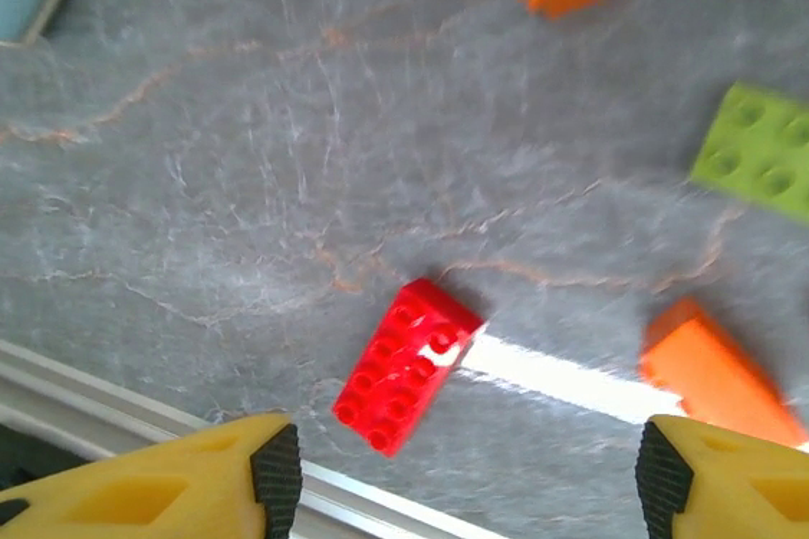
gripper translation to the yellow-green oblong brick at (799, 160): right: 4.0 in / up: 0.7 in / forward: 3.7 in
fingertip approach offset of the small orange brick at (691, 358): 2.5 in
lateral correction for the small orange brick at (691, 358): right: 2.6 in
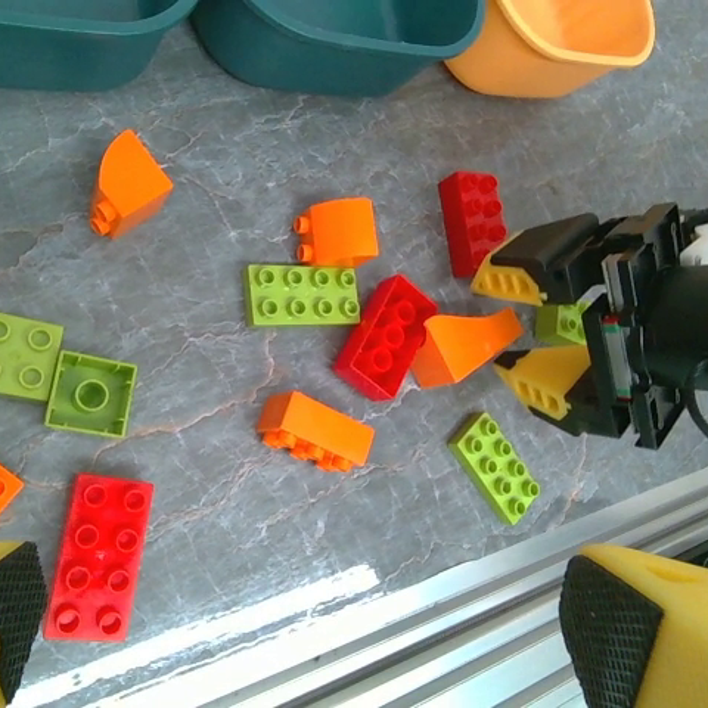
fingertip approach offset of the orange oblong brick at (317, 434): 6.3 in
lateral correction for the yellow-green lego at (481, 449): right: 4.1 in
